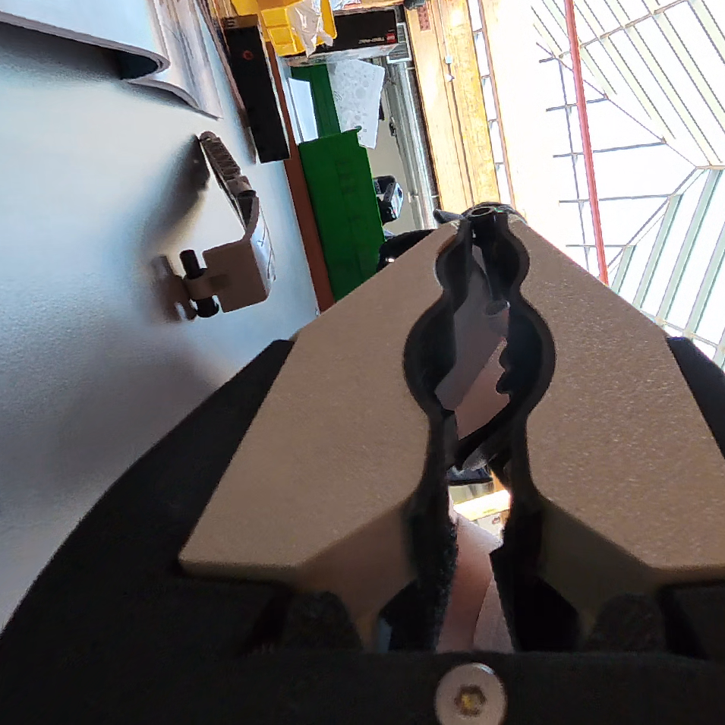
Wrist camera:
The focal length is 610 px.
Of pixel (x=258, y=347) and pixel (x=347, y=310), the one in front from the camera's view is pixel (x=347, y=310).
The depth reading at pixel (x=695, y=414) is 7.6 centimetres.
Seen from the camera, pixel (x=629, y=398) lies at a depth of 8.0 centimetres.
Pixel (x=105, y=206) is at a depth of 15.7 centimetres.
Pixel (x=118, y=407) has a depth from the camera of 14.2 centimetres.
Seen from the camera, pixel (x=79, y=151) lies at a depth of 14.7 centimetres.
